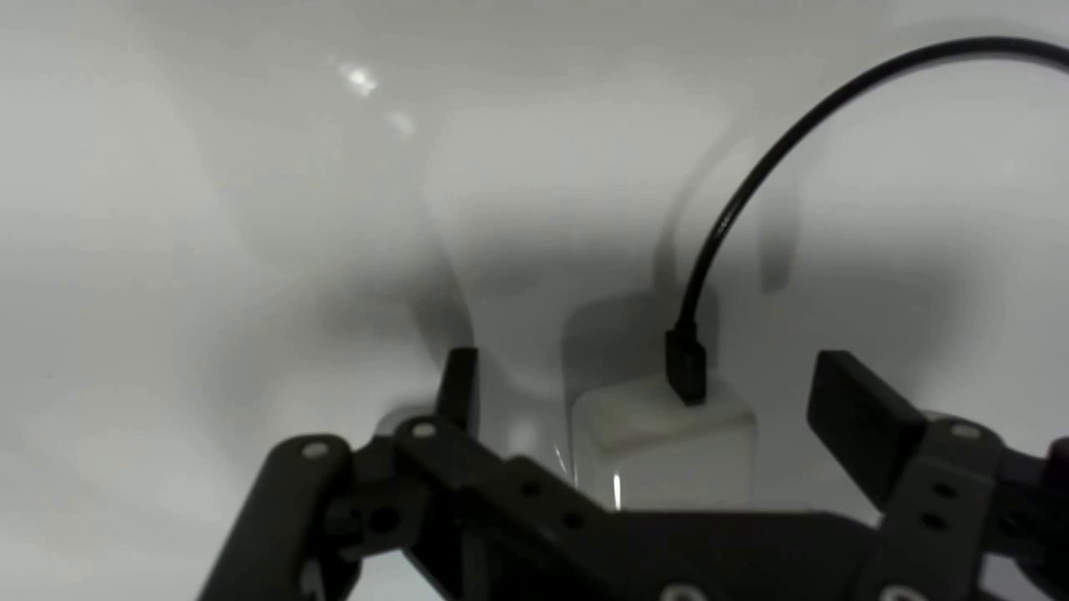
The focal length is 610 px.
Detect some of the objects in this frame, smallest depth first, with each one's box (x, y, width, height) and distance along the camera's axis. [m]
1. white plastic charger: [570, 373, 187, 136]; 0.151 m
2. black cable: [666, 37, 403, 366]; 0.157 m

